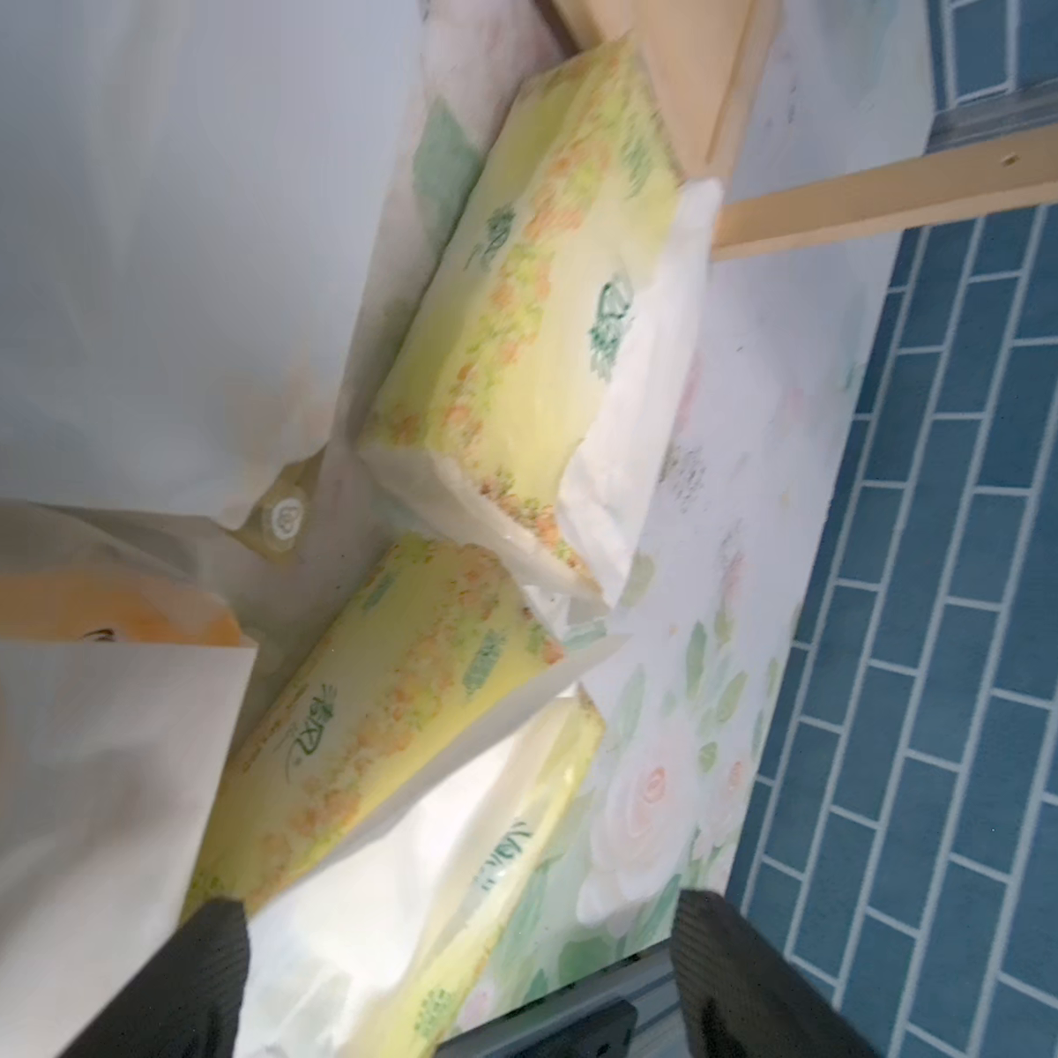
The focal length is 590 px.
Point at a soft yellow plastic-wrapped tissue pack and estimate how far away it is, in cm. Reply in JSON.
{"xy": [493, 391], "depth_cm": 14.6}
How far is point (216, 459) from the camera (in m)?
0.10
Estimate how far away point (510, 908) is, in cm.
17.9
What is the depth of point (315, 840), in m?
0.13
